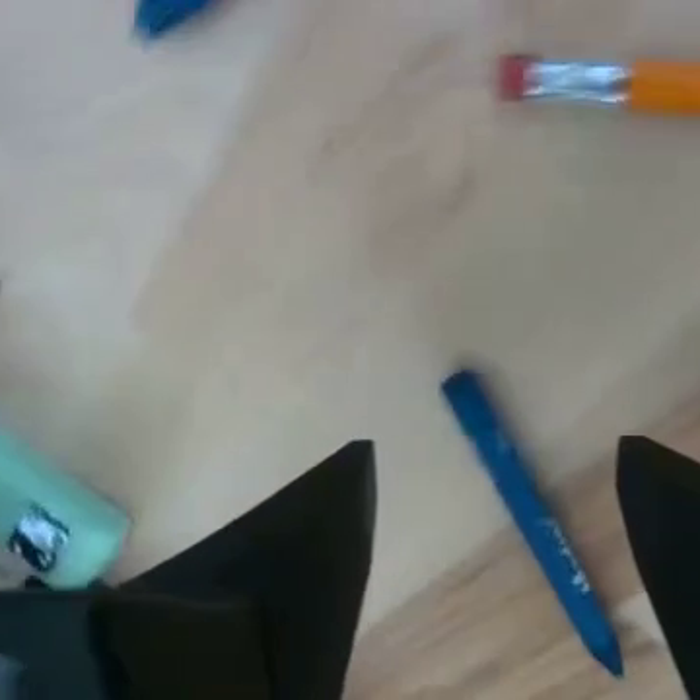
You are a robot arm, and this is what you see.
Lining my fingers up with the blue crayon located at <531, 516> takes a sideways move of 0.4 in right.
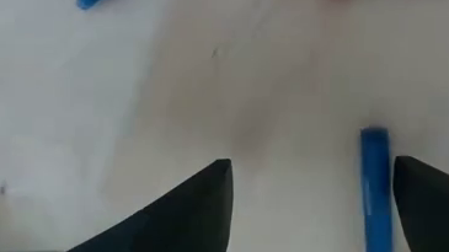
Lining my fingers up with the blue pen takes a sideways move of 0.7 in right.
